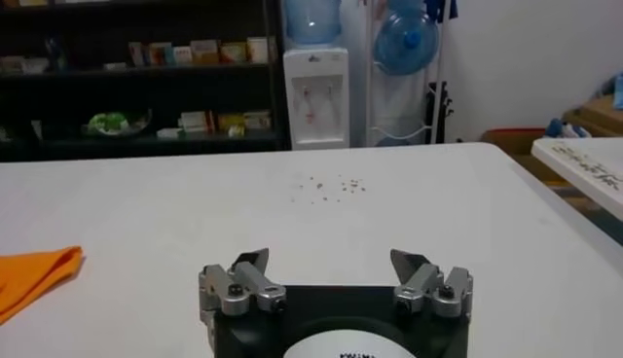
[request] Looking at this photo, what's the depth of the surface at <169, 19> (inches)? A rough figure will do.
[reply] It's roughly 68 inches from the lens.
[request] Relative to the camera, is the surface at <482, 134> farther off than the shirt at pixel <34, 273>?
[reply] yes
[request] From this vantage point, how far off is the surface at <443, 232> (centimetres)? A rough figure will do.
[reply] Close to 38 centimetres.
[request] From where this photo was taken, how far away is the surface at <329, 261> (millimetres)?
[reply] That's 354 millimetres.
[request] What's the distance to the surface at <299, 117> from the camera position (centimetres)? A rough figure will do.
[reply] I'd estimate 158 centimetres.
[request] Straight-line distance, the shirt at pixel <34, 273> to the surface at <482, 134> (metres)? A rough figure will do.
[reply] Roughly 2.12 metres.
